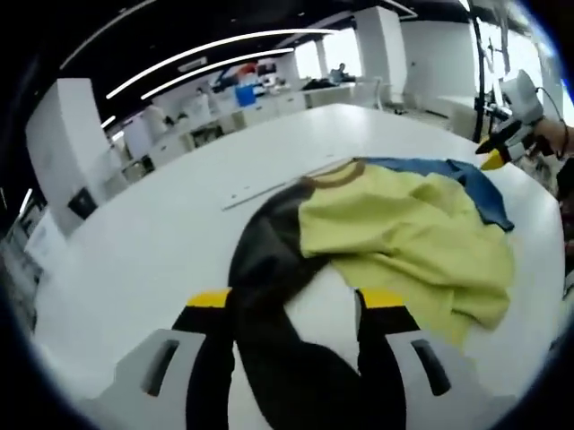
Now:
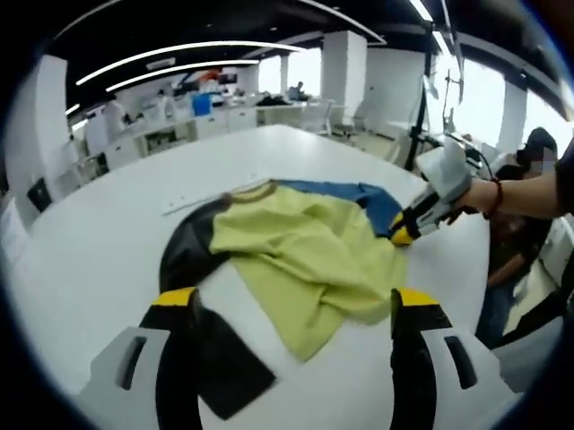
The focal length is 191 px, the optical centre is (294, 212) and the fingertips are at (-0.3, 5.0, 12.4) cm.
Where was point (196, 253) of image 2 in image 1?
[284, 259]
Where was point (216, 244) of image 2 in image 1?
[308, 243]
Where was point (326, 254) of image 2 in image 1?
[452, 248]
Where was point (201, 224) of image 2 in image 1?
[280, 218]
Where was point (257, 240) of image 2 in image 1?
[364, 235]
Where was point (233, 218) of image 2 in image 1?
[324, 206]
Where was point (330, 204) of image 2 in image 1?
[436, 184]
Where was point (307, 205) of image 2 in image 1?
[412, 185]
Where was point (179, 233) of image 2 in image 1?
[253, 231]
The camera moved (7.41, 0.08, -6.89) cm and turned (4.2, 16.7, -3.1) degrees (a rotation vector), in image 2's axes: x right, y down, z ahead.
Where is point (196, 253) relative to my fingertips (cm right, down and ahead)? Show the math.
In image 1: (284, 259)
Lens distortion: too large to triangulate
Depth by eye ≈ 24.7 cm
Right of the camera ≈ -14.1 cm
Down from the camera ≈ 6.1 cm
Offset = (right, down, depth) - fingertips = (-14.1, 6.1, 24.7) - (-0.3, 5.0, 12.4) = (-13.8, 1.1, 12.3) cm
Would closing now pinch that exact spot? no
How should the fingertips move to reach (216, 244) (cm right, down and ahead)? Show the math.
In image 1: (308, 243)
Lens distortion: too large to triangulate
Depth by eye ≈ 28.4 cm
Right of the camera ≈ -12.4 cm
Down from the camera ≈ 5.1 cm
Offset = (right, down, depth) - fingertips = (-12.4, 5.1, 28.4) - (-0.3, 5.0, 12.4) = (-12.1, 0.1, 16.0) cm
Would closing now pinch that exact spot? no
